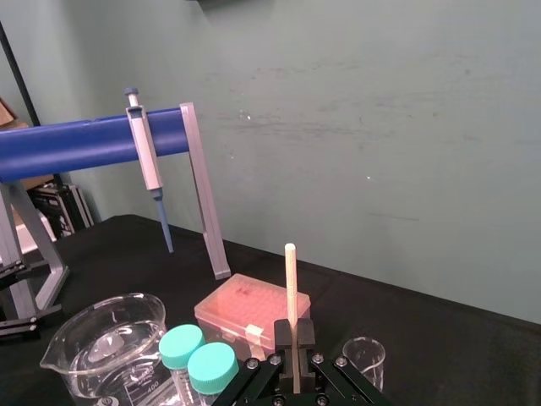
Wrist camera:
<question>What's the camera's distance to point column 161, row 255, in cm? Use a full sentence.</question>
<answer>Along the camera's viewing axis, point column 161, row 255 is 64.7 cm out.</answer>
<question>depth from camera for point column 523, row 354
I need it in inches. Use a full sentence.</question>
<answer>Point column 523, row 354 lies at roughly 13.8 in from the camera.</answer>
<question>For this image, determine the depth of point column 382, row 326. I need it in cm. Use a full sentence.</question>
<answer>From the viewpoint of this photo, point column 382, row 326 is 41.2 cm away.</answer>
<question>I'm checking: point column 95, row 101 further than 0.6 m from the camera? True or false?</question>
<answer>true</answer>
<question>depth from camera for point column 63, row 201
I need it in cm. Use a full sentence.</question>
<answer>Along the camera's viewing axis, point column 63, row 201 is 150.1 cm out.</answer>
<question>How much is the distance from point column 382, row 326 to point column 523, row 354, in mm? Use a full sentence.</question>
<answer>The segment joining point column 382, row 326 and point column 523, row 354 has a length of 144 mm.</answer>
